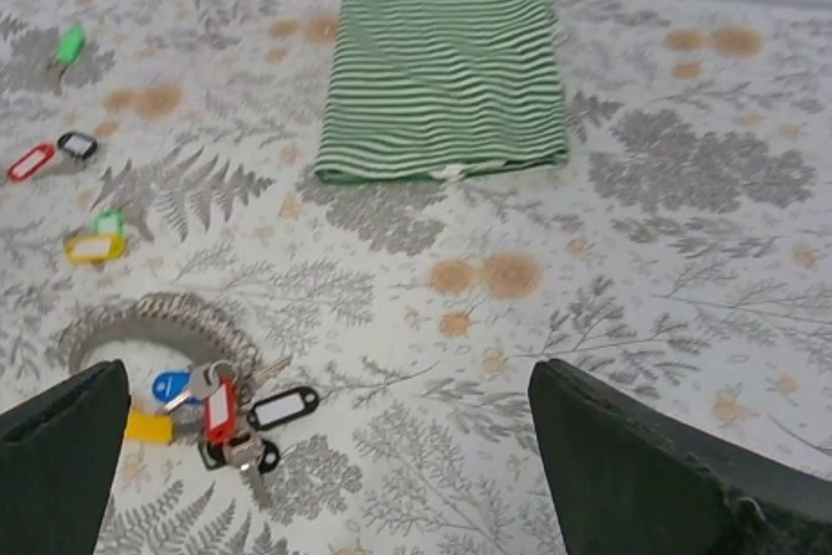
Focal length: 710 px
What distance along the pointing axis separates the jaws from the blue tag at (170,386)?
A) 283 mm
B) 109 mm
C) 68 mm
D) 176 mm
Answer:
D) 176 mm
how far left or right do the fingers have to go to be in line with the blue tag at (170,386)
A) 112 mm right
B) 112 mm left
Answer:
B) 112 mm left
